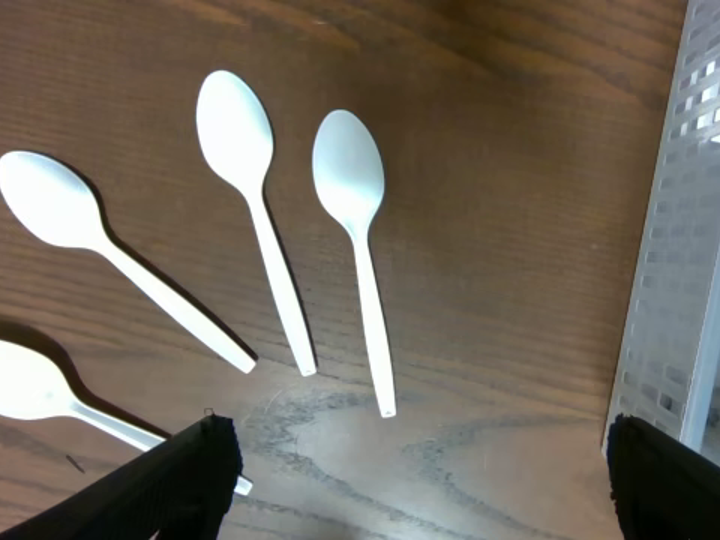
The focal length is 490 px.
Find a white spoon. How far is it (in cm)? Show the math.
Pixel: (236, 135)
Endpoints: (214, 72), (314, 372)
Size in pixels = √((314 − 214)² + (372 − 72)²) = 316 px
True size ≈ 17.1 cm
Distance = focal length × true size ÷ size in pixels = 490 × 17.1 ÷ 316 = 26.5 cm
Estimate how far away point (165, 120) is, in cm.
25.9
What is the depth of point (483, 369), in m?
0.277
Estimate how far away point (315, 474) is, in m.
0.273
